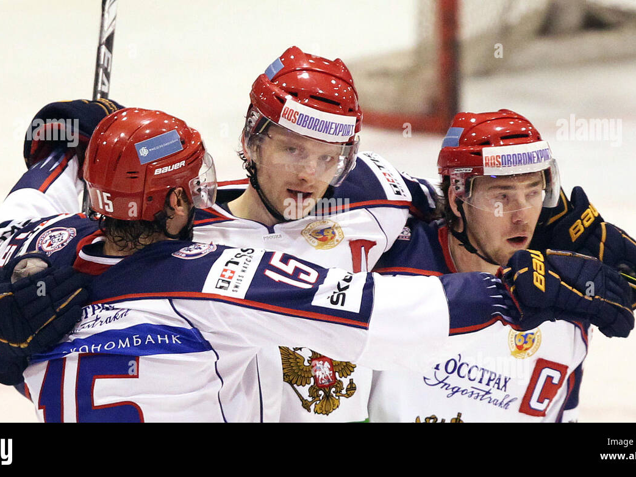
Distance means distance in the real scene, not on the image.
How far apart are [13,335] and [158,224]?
1.56 ft

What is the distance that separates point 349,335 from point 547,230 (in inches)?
51.7

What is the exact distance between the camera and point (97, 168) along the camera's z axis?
4.47 metres

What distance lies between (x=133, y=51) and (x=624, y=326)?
10.0m

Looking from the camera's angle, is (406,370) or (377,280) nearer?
(377,280)

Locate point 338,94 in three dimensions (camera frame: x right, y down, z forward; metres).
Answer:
(0.06, -0.41, 5.01)

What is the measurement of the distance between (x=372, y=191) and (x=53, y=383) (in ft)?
4.54

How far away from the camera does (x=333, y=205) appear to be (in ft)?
17.8

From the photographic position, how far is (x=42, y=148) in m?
5.94

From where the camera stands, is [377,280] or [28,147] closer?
[377,280]

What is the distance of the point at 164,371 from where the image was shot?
14.6ft

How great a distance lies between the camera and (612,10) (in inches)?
583

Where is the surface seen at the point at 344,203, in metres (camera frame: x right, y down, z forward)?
(0.08, -0.11, 5.42)

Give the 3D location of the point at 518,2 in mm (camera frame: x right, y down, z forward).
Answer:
(1592, -1881, 13923)

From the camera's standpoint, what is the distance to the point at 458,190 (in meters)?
5.18

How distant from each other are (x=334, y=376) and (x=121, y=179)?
125cm

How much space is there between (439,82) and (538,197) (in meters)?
7.36

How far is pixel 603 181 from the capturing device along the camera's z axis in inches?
424

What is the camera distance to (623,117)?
12.5 m

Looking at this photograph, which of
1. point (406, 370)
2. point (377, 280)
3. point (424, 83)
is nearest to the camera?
point (377, 280)

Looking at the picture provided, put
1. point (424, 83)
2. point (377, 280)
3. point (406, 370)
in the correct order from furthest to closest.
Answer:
1. point (424, 83)
2. point (406, 370)
3. point (377, 280)

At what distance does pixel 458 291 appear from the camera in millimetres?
4270

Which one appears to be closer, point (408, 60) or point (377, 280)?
point (377, 280)
